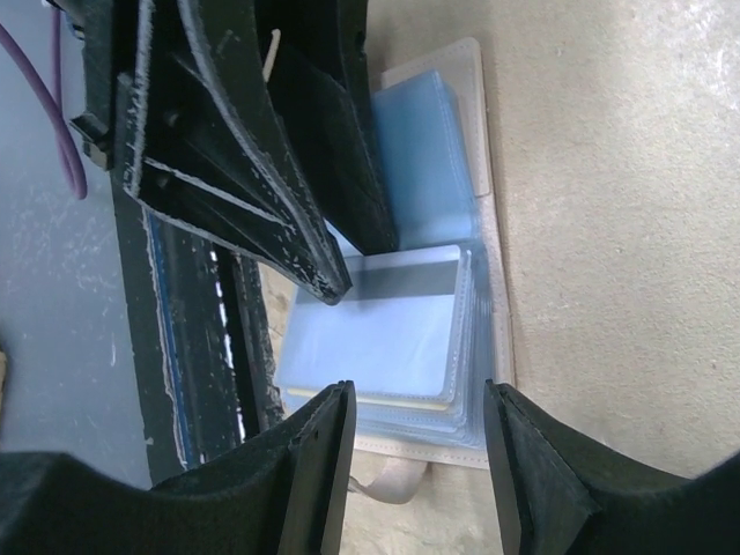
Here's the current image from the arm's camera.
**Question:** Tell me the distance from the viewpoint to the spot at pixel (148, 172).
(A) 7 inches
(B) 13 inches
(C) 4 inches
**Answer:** (A) 7 inches

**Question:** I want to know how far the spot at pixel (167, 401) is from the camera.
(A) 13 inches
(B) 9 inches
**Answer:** (A) 13 inches

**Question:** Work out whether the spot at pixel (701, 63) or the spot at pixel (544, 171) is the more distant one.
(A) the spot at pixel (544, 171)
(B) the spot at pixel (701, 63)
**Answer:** (A) the spot at pixel (544, 171)

